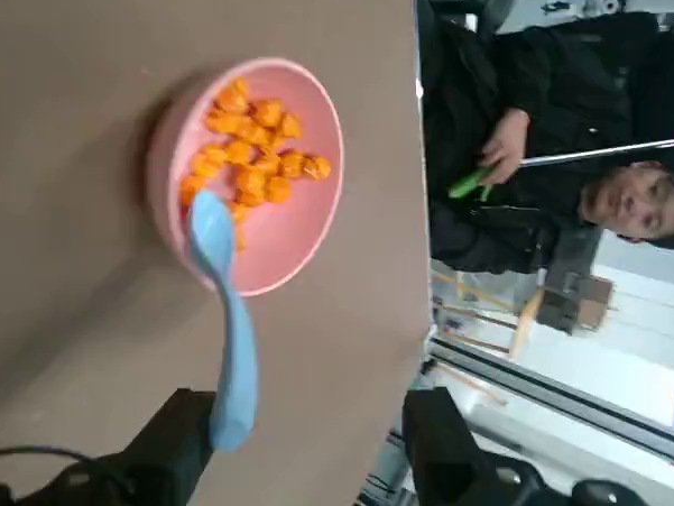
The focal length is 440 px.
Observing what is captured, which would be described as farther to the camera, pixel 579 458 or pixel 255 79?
pixel 579 458

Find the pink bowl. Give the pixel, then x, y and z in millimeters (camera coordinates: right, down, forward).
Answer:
(284, 240), at (-37, -8, 303)

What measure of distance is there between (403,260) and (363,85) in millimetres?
271

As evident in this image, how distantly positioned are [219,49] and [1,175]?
13.8 centimetres

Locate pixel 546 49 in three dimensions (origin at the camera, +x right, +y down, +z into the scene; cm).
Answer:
(46.6, -45.1, 95.7)

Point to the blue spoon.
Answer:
[232,346]

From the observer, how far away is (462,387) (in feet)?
11.29

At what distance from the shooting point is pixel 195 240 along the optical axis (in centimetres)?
21.5

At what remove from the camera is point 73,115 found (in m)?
0.21

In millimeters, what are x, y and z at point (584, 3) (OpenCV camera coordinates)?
(954, -958, 1660)

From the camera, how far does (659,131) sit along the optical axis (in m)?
1.03

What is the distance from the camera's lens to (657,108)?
1.02 metres

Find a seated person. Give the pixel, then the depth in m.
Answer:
[518, 156], 0.918 m

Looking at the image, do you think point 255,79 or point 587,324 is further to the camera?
point 587,324

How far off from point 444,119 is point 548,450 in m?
3.34

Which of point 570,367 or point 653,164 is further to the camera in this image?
point 570,367

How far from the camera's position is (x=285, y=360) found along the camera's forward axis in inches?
16.63

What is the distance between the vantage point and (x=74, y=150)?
0.21m

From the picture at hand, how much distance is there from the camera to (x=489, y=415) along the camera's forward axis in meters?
3.53

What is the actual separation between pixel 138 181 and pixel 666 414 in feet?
13.24
